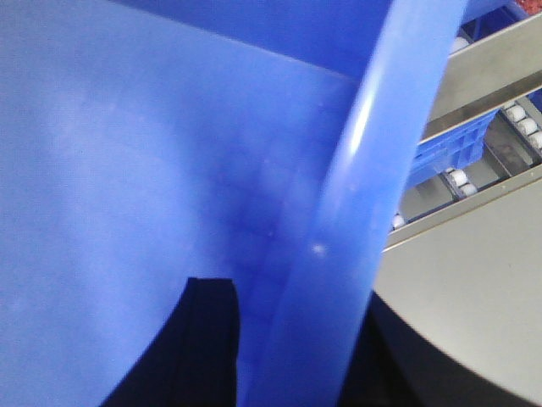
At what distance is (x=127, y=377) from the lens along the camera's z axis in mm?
75

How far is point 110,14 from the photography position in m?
0.30

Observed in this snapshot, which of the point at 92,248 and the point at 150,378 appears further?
the point at 92,248

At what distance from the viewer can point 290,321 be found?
0.08 meters

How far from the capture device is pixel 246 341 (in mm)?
182

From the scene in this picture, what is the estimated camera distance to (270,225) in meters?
0.25

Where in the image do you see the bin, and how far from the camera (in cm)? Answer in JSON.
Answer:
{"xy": [127, 153], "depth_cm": 27.4}

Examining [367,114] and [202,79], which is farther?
[202,79]

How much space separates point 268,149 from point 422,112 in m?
0.18

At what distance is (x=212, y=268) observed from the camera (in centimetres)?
23.7

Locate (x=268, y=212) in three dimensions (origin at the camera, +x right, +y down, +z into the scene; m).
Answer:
(0.000, 0.014, 0.253)

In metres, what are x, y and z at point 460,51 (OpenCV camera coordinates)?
(0.140, -0.101, 0.308)

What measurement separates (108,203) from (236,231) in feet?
0.28

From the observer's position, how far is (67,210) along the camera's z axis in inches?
10.56

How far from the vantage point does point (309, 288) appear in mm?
85

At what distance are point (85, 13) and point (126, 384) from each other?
0.30 meters

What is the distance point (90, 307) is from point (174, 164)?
0.10 meters

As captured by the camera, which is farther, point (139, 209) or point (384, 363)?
point (139, 209)
